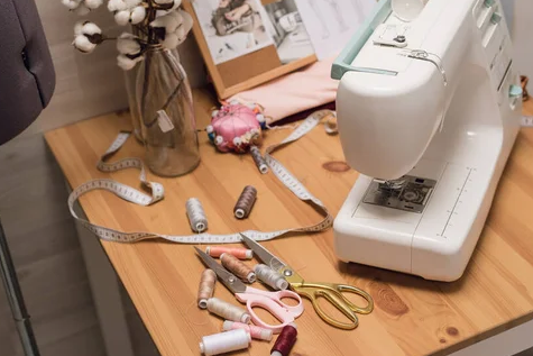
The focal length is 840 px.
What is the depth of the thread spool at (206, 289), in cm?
115.9
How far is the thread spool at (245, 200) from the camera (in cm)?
131.1
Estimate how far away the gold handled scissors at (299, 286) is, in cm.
114.6
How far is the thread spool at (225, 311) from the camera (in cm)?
111.8
